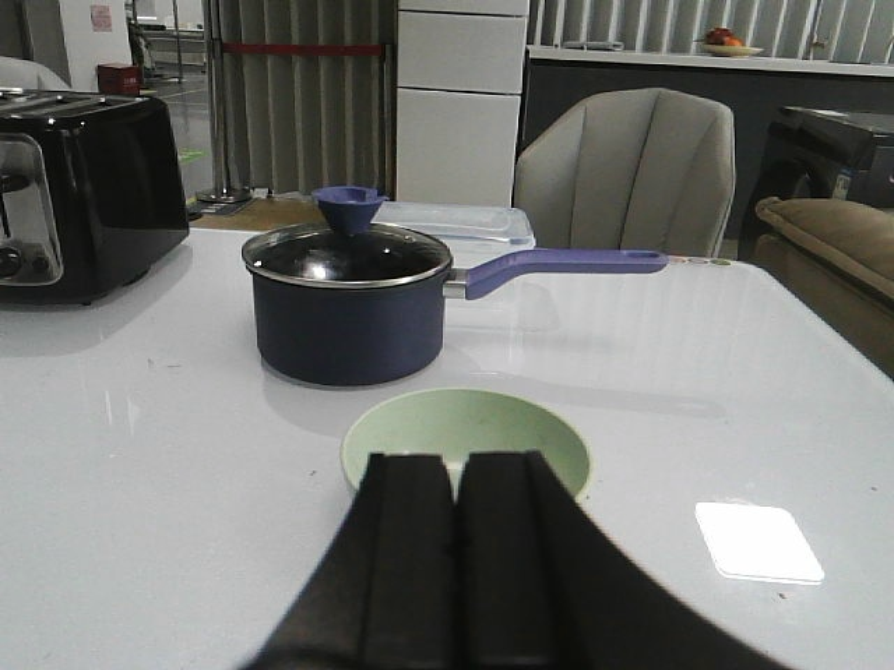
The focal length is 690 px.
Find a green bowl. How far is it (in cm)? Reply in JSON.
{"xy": [465, 436], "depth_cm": 43.4}
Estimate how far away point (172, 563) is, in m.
0.364
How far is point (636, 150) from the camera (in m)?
1.553
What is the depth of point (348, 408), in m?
0.515
